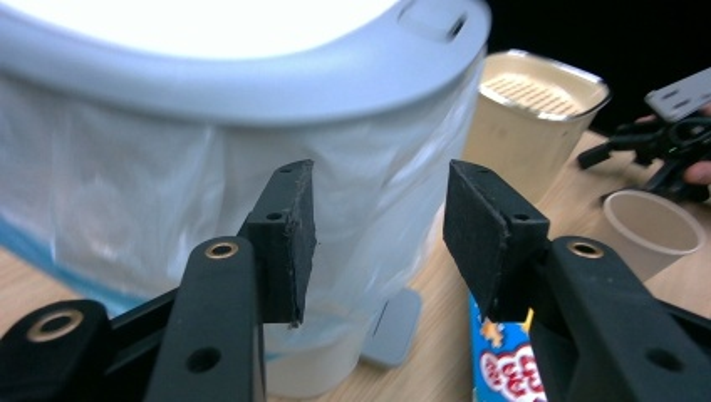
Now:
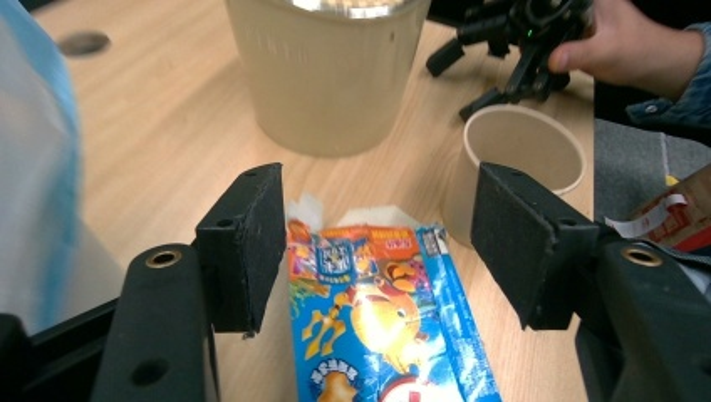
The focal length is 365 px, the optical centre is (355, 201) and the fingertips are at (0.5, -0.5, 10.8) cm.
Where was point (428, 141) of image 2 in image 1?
[569, 213]
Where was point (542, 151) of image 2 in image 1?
[667, 230]
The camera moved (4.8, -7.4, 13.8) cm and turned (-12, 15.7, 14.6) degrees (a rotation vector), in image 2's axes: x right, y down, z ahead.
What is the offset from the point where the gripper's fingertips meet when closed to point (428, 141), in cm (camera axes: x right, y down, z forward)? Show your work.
In image 1: (569, 213)
Lens distortion: small
Corrected for the turn = (569, 213) rotated by (12, -15.7, -14.6) degrees = (442, 101)
Shift in y = 101 − 141 = -40 px
Pixels from centre = 101 − 201 = -100 px
Depth = (focal length × move down − pixels from centre × move ahead) / shift = (365 × (-7.4) − (-100) × 13.8) / (-40) = (-2701 − (-1380)) / (-40) = -1321 / (-40) = 33.0 cm
Right of the camera = (x − centre x) × depth / focal length = (428 − 355) × 33.0 / 365 = 6.6 cm
Down from the camera = (y − centre y) × depth / focal length = (141 − 201) × 33.0 / 365 = -5.4 cm
Offset = (right, down, depth) − fingertips = (6.6, -5.4, 33.0) − (0.5, -0.5, 10.8) = (6.1, -4.9, 22.2) cm
Between the fingers? no
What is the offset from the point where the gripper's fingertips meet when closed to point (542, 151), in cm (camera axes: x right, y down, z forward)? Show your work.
In image 1: (667, 230)
Lens distortion: small
Corrected for the turn = (667, 230) rotated by (12, -15.7, -14.6) degrees = (518, 98)
Shift in y = 98 − 151 = -53 px
Pixels from centre = 98 − 201 = -103 px
Depth = (focal length × move down − pixels from centre × move ahead) / shift = (365 × (-7.4) − (-103) × 13.8) / (-53) = (-2701 − (-1421.4)) / (-53) = -1279.6 / (-53) = 24.1 cm
Right of the camera = (x − centre x) × depth / focal length = (542 − 355) × 24.1 / 365 = 12.3 cm
Down from the camera = (y − centre y) × depth / focal length = (151 − 201) × 24.1 / 365 = -3.3 cm
Offset = (right, down, depth) − fingertips = (12.3, -3.3, 24.1) − (0.5, -0.5, 10.8) = (11.8, -2.8, 13.3) cm
Between the fingers? no
